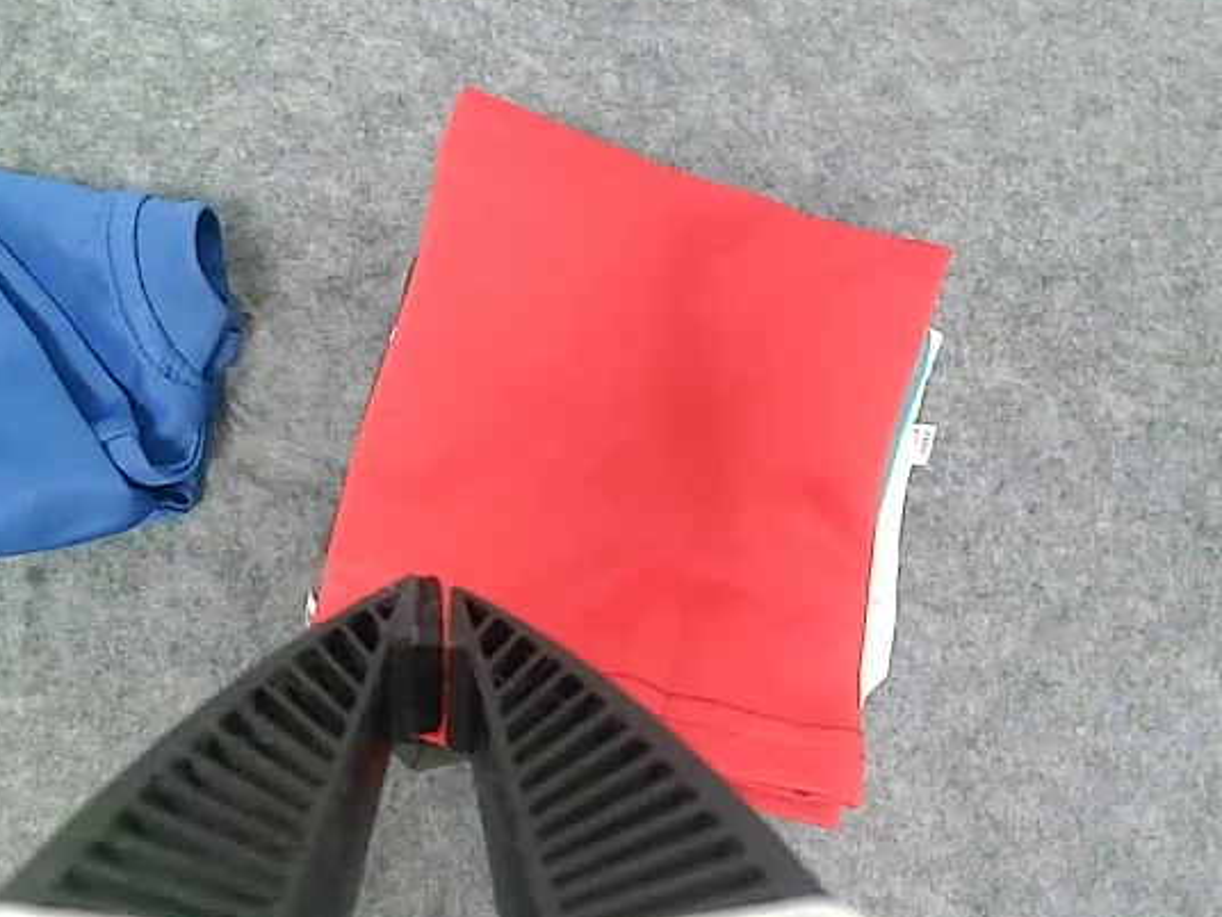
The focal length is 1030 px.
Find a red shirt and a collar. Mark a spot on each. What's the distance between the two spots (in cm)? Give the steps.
Red shirt: pixel (653, 418), depth ≈ 28.4 cm
Collar: pixel (185, 270), depth ≈ 29.2 cm
Difference in the image plane ≈ 13.8 cm
Depth difference = 29.2 - 28.4 = 0.8 cm
Straight-line distance = sqrt(difference in the image plane^2 + depth difference^2) = sqrt(13.8^2 + 0.8^2) = 13.8 cm
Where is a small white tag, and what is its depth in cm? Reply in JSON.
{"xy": [924, 443], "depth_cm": 34.6}
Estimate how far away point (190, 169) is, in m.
0.330
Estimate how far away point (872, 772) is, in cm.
35.3
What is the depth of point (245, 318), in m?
0.326
